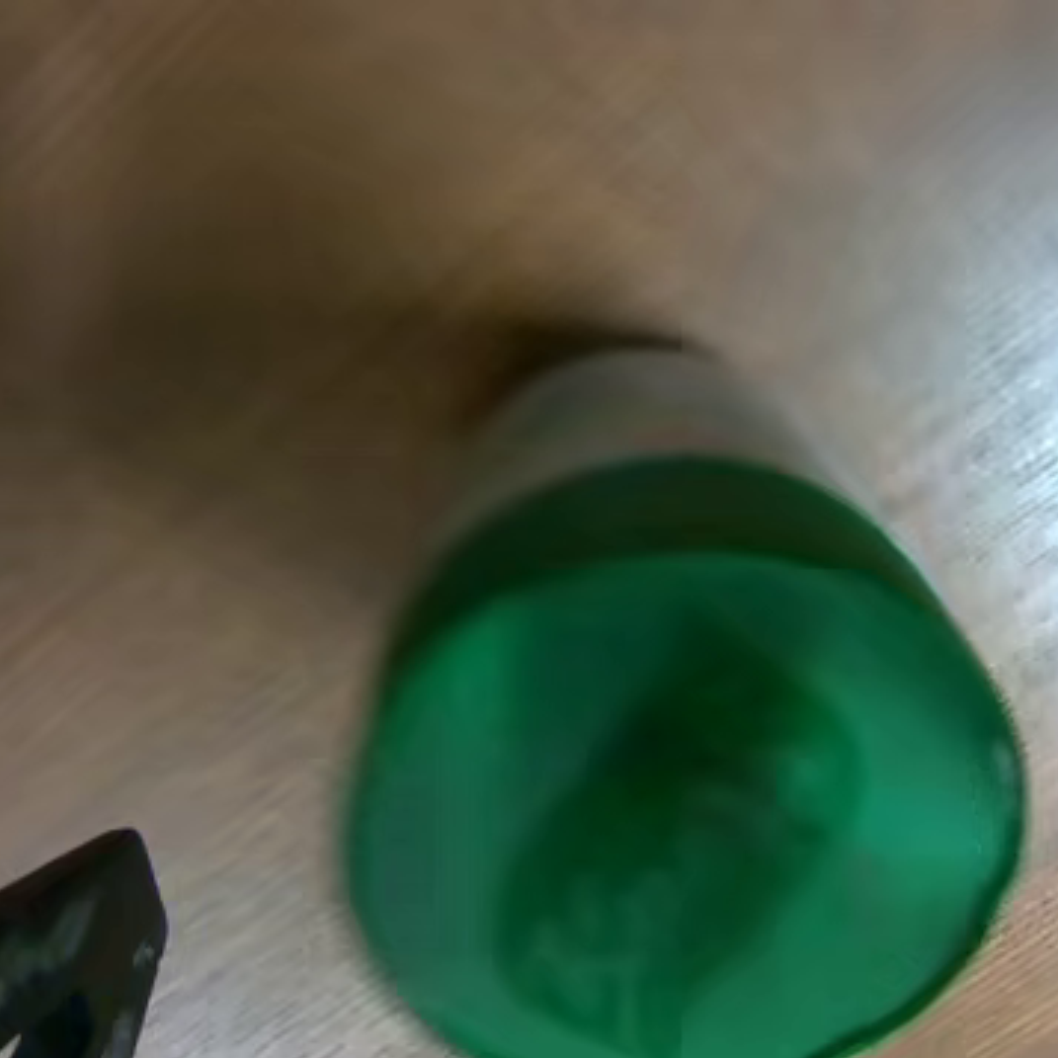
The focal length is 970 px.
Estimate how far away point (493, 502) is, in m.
0.10
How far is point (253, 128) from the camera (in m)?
0.14
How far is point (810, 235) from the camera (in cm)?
15.1
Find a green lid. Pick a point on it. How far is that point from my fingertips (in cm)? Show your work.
Where the fingertips would meet: at (671, 883), depth: about 9.5 cm
Green lid: at (691, 795), depth: about 8.7 cm
Ahead = object depth - fingertip depth = 8.7 - 9.5 = -0.8 cm
Right of the fingertips: about 0.2 cm
Down from the fingertips: about -1.1 cm
Straight-line distance = sqrt(ahead^2 + right^2 + down^2) = sqrt((-0.8)^2 + 0.2^2 + (-1.1)^2) = 1.4 cm
